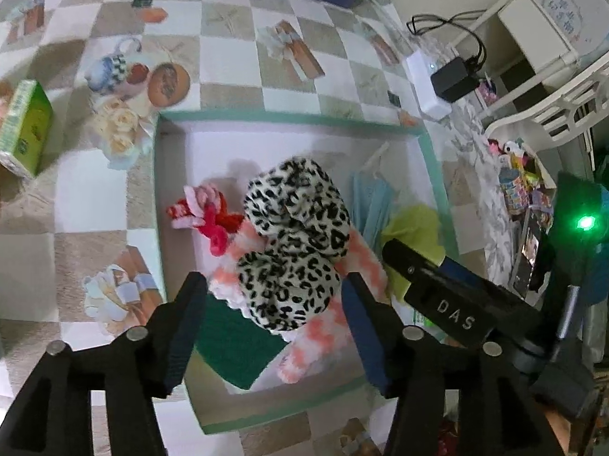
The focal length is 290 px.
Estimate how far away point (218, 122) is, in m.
0.222
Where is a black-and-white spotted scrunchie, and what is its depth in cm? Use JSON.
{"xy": [292, 205], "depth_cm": 15.8}
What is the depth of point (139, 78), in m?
0.226
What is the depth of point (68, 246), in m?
0.172
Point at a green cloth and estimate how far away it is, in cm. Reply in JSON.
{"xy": [232, 344], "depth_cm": 16.7}
